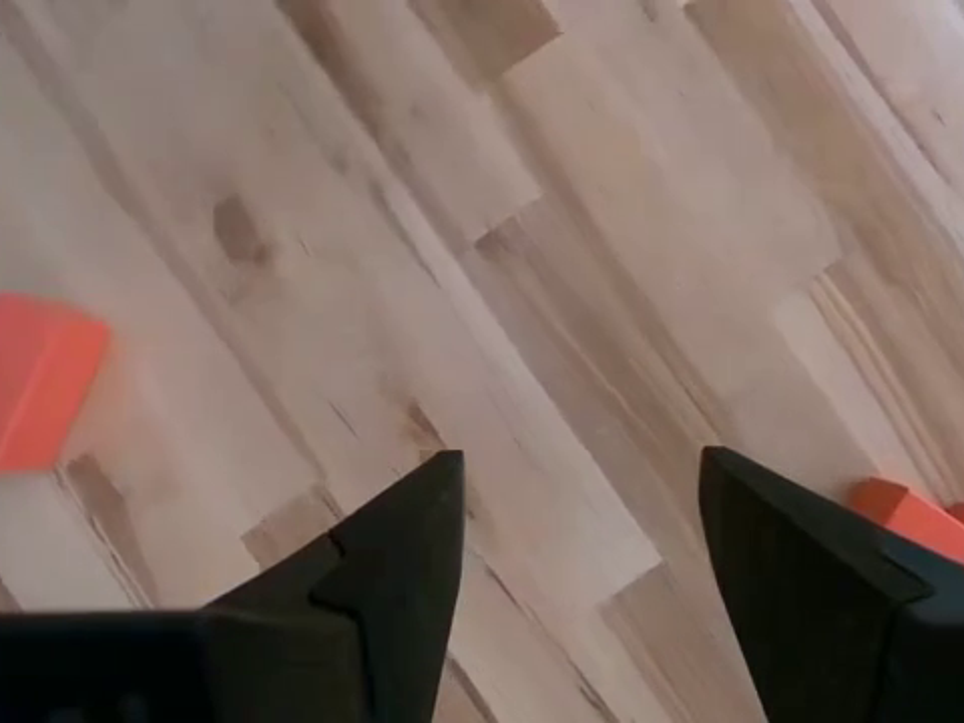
Which of the gripper's sides, left or right, faces the red block at <27, 364> from the wrist camera's view?
Answer: Left
Does a leftward nudge carry the red block at <27, 364> toward the centre or away from the centre of the image?
Answer: Away from the centre
